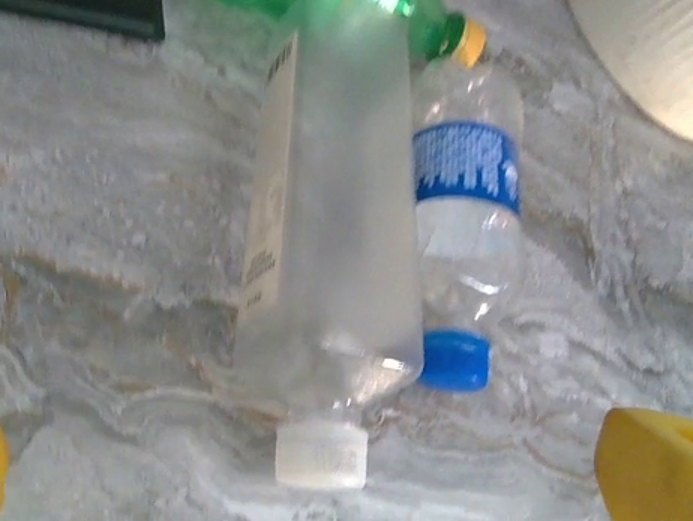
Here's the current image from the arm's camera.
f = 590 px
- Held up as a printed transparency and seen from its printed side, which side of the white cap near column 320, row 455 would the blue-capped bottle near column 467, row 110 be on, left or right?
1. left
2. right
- 2
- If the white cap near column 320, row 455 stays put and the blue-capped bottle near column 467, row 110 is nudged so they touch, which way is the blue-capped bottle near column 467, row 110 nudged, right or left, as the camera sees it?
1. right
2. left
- 2
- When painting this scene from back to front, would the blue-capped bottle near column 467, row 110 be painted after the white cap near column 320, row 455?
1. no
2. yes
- 1
